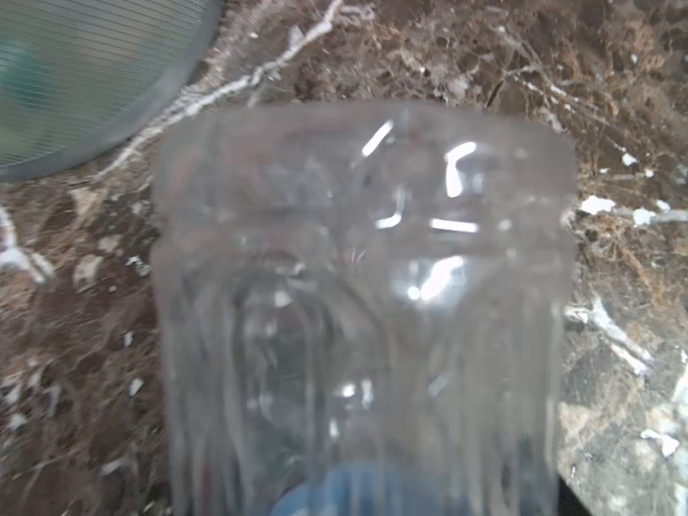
Check whether the spot at (591, 206) lies at a greater depth than the spot at (35, 1). Reply YES or NO.
YES
Check whether the spot at (607, 55) lies at a greater depth than the spot at (636, 291). Reply YES or NO.
YES
Range to the spot at (17, 476)? Tell me briefly.
It's 0.201 m away.
